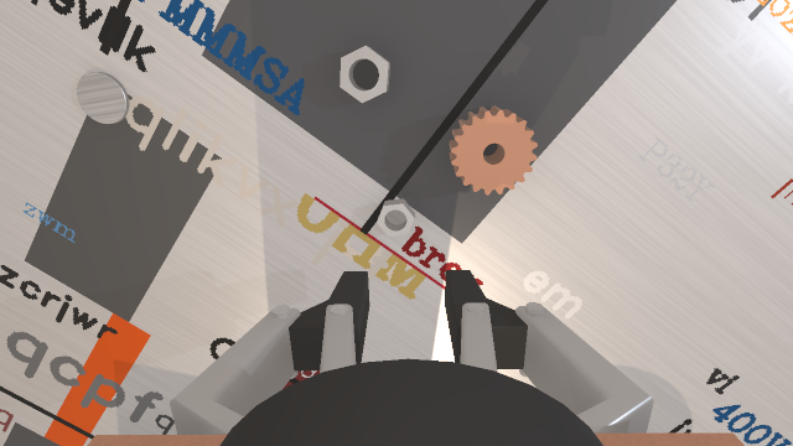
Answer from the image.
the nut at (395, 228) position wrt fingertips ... Left by 0.2 inches / up by 0.4 inches / forward by 1.3 inches.
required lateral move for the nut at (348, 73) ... Left.
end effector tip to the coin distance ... 5.2 inches.
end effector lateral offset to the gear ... Right by 1.2 inches.
